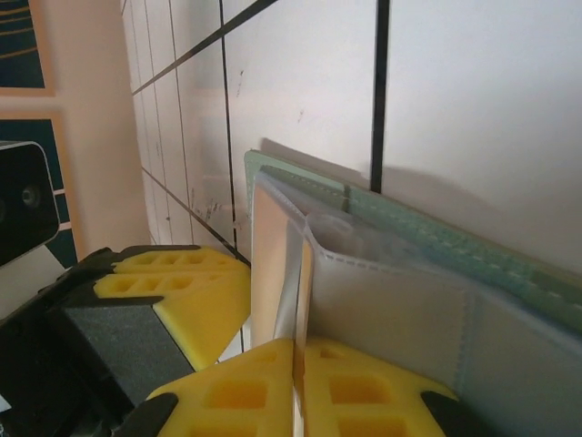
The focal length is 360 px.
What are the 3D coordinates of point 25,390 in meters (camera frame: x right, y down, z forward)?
(-0.093, 0.059, 0.125)

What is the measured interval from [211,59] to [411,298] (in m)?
0.150

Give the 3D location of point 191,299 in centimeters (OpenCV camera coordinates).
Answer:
(-3.6, 2.8, 13.1)

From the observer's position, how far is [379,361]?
0.074 m

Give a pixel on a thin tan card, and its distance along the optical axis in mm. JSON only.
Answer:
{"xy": [305, 291], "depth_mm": 80}

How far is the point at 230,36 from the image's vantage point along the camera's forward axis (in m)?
0.144

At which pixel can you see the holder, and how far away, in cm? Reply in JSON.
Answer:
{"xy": [436, 241], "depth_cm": 6.5}

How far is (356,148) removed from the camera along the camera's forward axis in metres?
0.084

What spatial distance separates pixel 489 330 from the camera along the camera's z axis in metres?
0.056

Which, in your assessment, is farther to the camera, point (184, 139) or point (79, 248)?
point (79, 248)

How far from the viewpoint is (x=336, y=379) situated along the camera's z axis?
0.069m

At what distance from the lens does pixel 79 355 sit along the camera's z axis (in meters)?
0.141

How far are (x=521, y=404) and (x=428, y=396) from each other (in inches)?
0.54

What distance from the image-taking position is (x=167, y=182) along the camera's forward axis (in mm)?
336

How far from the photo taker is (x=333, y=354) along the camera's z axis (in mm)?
78

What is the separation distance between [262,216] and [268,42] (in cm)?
5.6

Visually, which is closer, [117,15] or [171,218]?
[171,218]

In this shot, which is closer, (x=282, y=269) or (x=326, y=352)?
(x=326, y=352)

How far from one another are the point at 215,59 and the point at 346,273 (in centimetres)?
13.4
